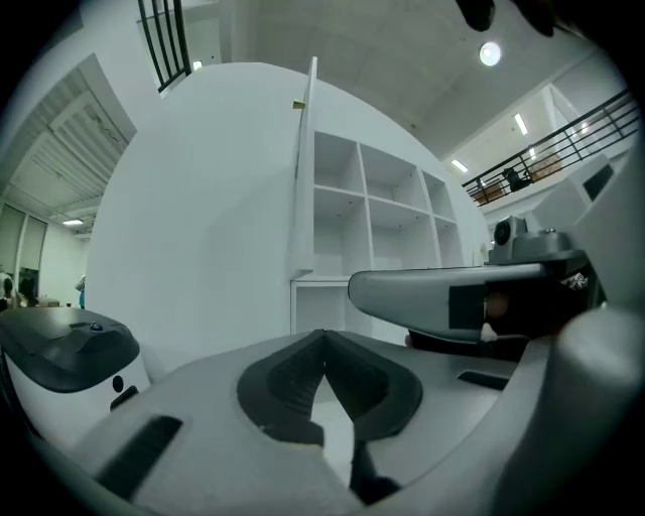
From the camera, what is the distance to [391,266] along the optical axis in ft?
2.72

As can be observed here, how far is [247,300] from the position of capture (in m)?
0.57

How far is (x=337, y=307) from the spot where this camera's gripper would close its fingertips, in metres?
0.60

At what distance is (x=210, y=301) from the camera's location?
1.729ft

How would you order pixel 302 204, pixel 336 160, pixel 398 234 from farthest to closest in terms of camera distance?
pixel 398 234
pixel 336 160
pixel 302 204

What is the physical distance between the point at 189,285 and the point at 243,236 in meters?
0.31

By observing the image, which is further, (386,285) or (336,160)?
(336,160)

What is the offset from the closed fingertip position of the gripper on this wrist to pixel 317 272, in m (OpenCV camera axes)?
(-0.031, 0.021, 0.581)

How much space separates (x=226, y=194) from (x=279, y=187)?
256 millimetres

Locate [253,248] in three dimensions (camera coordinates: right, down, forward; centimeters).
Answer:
(-29.5, -3.4, 61.3)

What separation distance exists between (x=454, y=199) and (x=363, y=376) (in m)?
1.90

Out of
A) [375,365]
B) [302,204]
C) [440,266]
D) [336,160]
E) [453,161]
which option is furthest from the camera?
[453,161]

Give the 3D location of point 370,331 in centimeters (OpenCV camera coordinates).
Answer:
(16.6, 26.2, 48.8)

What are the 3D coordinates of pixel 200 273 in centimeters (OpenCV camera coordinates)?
(-50.9, 7.2, 53.0)

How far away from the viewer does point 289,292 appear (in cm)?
42.1

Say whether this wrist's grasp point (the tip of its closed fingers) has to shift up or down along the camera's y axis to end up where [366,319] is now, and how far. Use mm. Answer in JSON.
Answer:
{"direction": "down", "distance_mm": 178}

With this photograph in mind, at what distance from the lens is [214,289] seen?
1.768 feet

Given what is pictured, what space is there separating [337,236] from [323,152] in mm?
434

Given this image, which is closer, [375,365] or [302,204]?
[375,365]

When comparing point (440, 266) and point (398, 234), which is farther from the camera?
point (398, 234)

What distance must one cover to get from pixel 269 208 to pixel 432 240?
801mm

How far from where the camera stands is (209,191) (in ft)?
1.93

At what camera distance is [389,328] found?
75.4 cm

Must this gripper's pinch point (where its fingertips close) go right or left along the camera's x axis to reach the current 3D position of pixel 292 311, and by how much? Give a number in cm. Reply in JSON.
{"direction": "left", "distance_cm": 9.3}

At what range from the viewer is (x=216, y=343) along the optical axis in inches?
19.97

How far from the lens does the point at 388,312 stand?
0.07 m

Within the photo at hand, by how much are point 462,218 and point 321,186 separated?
5.255 ft
